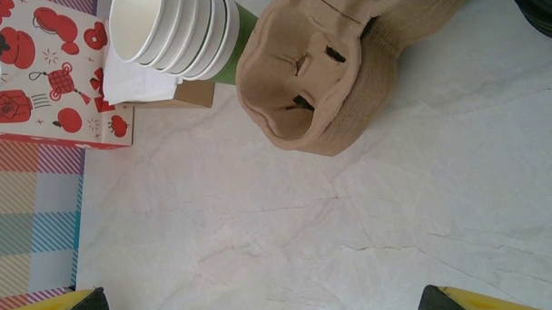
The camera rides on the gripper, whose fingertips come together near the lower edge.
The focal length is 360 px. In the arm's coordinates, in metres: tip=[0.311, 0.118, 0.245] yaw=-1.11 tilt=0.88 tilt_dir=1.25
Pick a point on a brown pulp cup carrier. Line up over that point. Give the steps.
Brown pulp cup carrier: pixel (317, 69)
Spot straight below the gripper: (465, 244)
Gap right in the image ≈ -0.086 m
Gap up in the image ≈ 0.143 m
Image right, in the arm's axes = (cos(yaw), sin(yaw)) = (cos(-1.11), sin(-1.11)) = (0.445, -0.896)
Image up, in the arm's axes = (-sin(yaw), cos(yaw)) = (0.896, 0.445)
Move = gap right · image right + gap up · image up = -0.086 · (0.445, -0.896) + 0.143 · (0.896, 0.445) = (0.090, 0.141) m
Target = tip + move = (0.311, 0.118) + (0.090, 0.141) = (0.401, 0.259) m
Distance to move = √(0.090² + 0.141²) = 0.167 m
Lined up to begin with (within 0.02 m)? 0.167 ≥ 0.02, so no
